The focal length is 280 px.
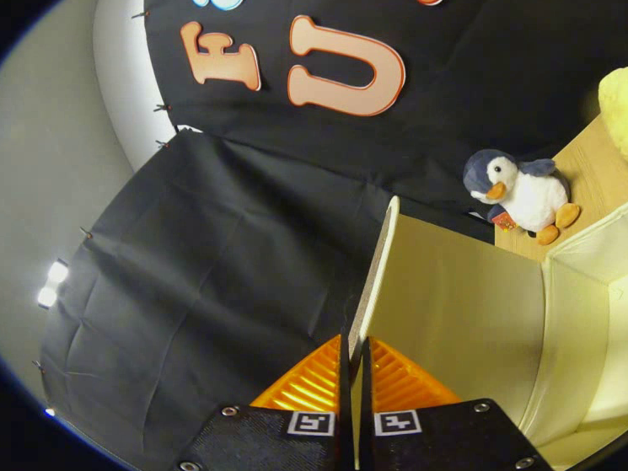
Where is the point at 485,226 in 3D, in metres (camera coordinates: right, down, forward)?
(0.549, -0.030, 0.772)

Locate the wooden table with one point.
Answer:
[597, 179]

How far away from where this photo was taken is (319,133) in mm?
840

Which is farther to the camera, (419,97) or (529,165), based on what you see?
(419,97)

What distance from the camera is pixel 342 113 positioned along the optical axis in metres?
0.710

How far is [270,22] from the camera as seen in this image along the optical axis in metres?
0.477

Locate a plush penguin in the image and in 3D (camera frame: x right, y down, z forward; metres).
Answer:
(521,195), at (0.331, -0.071, 0.350)

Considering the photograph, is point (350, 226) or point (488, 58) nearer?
point (488, 58)

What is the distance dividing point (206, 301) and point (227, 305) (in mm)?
59

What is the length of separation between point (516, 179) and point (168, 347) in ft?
2.849

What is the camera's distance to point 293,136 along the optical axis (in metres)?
0.915

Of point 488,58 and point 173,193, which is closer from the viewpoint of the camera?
point 488,58

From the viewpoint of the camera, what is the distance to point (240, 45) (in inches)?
23.02

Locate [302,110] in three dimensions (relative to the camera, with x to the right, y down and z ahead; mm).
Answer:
(-48, -435, 769)

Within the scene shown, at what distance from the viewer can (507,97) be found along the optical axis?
0.414 m

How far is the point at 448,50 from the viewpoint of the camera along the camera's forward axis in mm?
384

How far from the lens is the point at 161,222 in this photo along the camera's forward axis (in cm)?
82.4

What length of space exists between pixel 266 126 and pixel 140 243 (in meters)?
0.637

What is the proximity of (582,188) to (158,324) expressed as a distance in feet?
3.349
